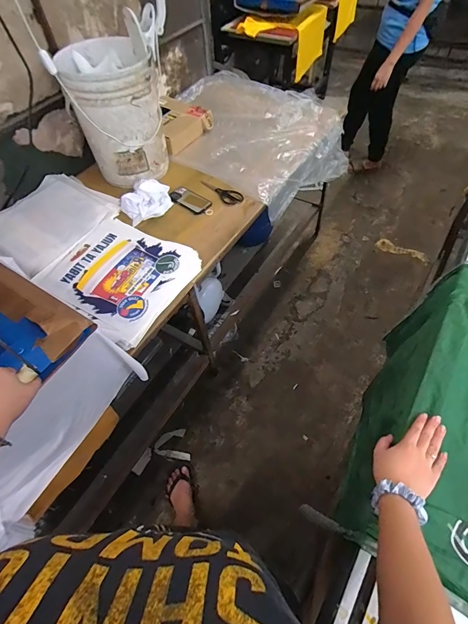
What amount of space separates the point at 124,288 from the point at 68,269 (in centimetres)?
19.8

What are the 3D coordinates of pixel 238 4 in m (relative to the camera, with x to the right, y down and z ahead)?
(0.026, -1.933, 2.048)

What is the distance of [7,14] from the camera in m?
0.923

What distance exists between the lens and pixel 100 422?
825 mm

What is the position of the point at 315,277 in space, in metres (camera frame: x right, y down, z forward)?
(0.485, -0.204, 1.945)

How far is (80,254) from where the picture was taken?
3.309ft

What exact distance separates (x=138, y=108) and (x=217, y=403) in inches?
45.47

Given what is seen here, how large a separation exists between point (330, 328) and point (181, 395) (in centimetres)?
85.6

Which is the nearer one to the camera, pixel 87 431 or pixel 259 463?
pixel 87 431

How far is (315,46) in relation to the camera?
219.0cm

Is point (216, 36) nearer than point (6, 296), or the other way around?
point (6, 296)

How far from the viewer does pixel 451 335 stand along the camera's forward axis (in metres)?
0.695

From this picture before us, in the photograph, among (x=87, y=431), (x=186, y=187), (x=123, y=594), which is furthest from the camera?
(x=186, y=187)

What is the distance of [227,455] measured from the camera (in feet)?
4.537

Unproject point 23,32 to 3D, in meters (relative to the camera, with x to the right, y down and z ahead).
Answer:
(-0.601, -0.799, 0.933)

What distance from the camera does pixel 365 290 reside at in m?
1.855

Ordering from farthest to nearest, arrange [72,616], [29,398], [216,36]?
[216,36]
[29,398]
[72,616]

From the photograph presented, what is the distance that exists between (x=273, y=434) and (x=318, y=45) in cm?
251.9

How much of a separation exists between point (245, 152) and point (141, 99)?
1.480 feet

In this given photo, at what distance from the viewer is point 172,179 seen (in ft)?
4.220

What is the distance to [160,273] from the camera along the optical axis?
958 mm

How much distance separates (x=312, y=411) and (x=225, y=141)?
1.243m

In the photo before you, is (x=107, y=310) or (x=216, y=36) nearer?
(x=107, y=310)
